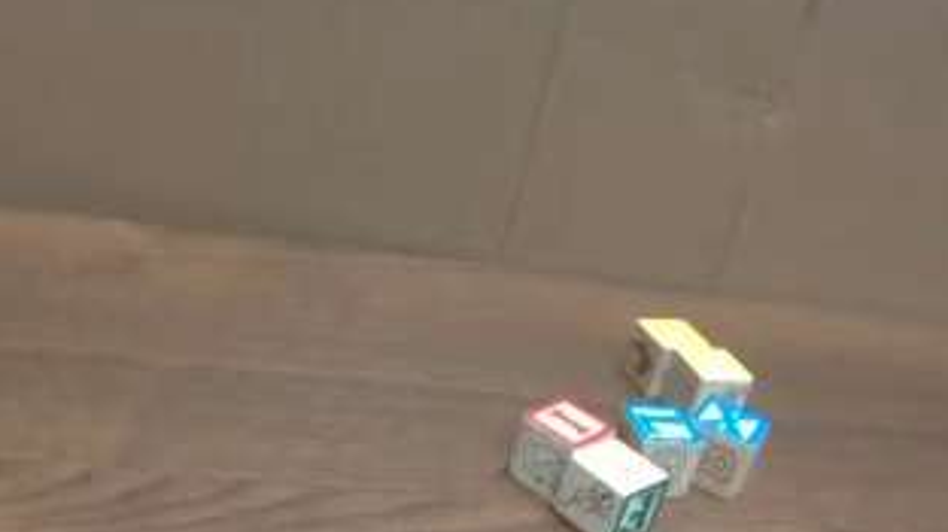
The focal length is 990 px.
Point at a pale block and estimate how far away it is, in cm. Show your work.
Position in the image: (560, 427)
Endpoints: (520, 479), (585, 407)
Size in the image = √((585 − 520)² + (479 − 407)²) = 97 px
Physical size ≈ 4.1 cm
Depth = focal length × physical size ÷ size in the image = 990 × 4.1 ÷ 97 = 41.8 cm
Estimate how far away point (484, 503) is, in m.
0.410
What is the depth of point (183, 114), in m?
0.579
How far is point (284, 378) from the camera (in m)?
0.469
